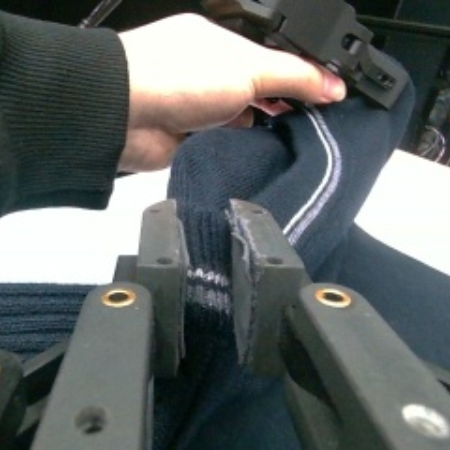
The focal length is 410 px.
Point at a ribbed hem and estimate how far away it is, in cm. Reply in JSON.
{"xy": [64, 77], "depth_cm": 15.6}
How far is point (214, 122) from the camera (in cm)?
20.9
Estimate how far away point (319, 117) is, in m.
0.226
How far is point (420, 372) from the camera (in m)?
0.056
